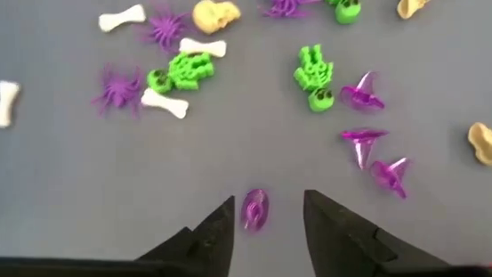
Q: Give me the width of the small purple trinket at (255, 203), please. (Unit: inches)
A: 0.6 in.
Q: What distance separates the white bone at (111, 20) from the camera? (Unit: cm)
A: 15.7 cm.
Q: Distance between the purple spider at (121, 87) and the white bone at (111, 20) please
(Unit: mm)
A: 38 mm.
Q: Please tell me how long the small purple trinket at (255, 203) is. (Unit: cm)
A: 2.2 cm.
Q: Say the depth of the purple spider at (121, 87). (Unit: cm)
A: 15.5 cm.
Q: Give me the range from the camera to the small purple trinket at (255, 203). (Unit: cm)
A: 15.3 cm.
